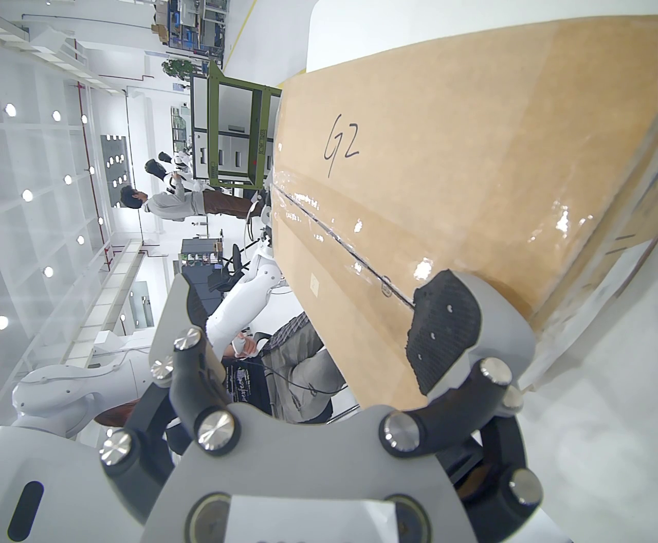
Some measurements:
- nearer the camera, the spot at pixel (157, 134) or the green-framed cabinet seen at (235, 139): The green-framed cabinet seen at (235, 139)
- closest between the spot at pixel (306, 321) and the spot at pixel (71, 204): The spot at pixel (306, 321)
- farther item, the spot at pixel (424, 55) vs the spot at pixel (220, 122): The spot at pixel (220, 122)
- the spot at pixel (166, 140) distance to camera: 17.2 feet
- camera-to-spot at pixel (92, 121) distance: 16.2 feet
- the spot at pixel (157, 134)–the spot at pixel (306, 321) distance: 20.4 feet
